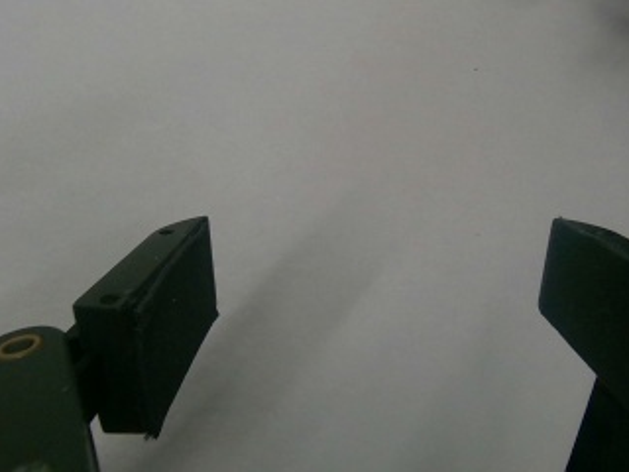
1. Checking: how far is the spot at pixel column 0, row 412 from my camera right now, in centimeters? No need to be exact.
5 cm
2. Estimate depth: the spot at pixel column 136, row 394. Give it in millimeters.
70 mm
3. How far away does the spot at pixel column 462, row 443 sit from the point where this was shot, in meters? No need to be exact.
0.14 m
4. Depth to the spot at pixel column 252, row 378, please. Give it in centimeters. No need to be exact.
13 cm
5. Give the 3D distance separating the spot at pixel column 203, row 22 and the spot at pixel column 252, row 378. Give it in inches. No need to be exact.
6 in
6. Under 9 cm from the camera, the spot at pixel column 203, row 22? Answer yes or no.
No
